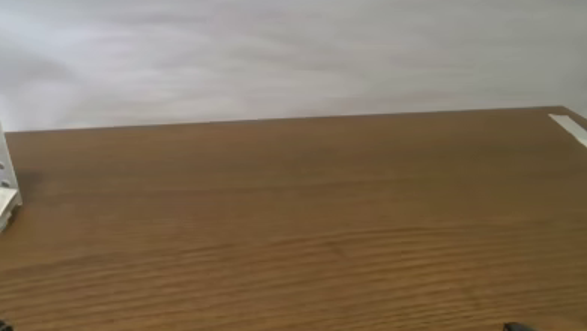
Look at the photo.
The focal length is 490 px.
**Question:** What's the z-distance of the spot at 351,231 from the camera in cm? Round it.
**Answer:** 43 cm

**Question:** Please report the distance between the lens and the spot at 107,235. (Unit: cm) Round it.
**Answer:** 41 cm

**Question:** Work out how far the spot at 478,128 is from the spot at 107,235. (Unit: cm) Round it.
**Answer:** 48 cm

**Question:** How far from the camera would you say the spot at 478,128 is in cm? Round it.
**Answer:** 66 cm

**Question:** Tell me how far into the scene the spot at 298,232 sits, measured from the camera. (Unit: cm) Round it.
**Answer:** 43 cm

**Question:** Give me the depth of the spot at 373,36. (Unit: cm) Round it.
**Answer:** 63 cm

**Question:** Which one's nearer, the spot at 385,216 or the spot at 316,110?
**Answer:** the spot at 385,216

